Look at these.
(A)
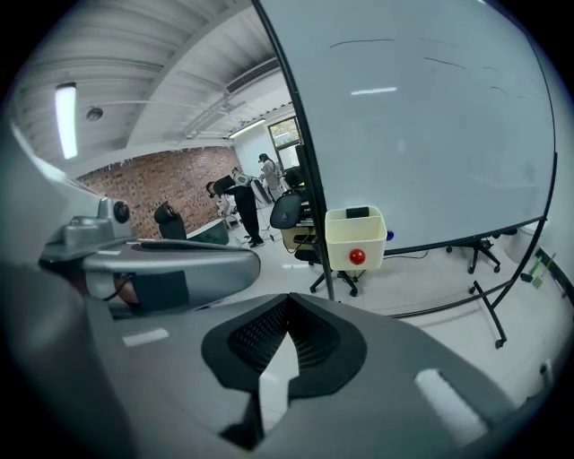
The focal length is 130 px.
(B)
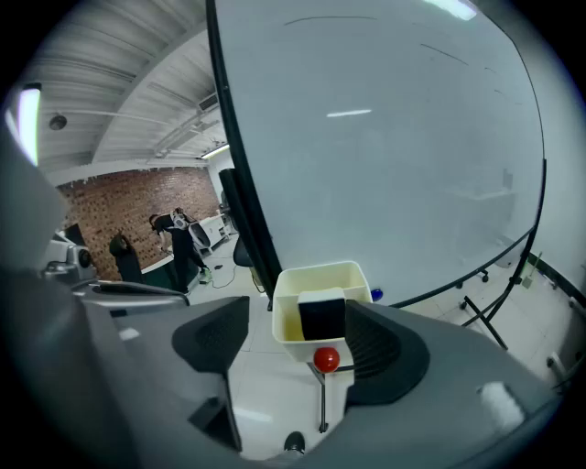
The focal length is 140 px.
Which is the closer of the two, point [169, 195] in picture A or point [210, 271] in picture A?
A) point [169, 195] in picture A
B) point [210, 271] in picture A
B
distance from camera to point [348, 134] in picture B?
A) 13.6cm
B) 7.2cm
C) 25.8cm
A
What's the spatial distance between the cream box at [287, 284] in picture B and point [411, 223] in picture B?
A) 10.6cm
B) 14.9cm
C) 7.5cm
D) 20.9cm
D
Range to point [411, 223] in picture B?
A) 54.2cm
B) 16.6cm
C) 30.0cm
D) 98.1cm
B
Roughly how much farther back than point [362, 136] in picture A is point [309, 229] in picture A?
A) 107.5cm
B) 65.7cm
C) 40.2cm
B
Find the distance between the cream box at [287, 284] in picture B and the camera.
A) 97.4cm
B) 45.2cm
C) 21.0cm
C
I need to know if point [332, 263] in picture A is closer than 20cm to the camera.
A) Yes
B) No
B
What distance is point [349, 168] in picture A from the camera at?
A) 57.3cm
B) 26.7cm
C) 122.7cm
B
